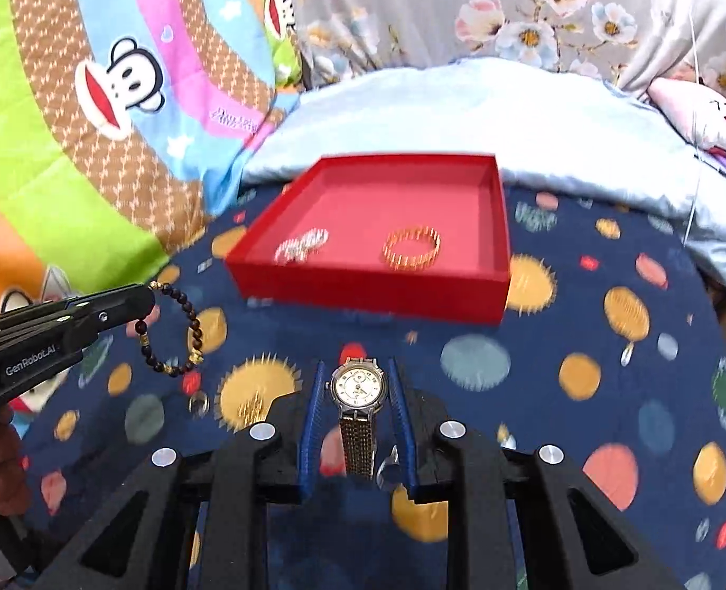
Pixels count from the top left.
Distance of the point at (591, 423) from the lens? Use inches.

Its depth is about 6.5 inches.

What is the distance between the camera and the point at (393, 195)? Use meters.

Depth: 0.406 meters.

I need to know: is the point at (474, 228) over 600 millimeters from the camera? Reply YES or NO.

NO

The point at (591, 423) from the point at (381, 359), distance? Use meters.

Roughly 0.157 meters.

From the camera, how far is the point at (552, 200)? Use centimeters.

About 35.5 centimeters from the camera.

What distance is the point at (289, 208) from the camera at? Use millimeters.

Around 371 millimeters.

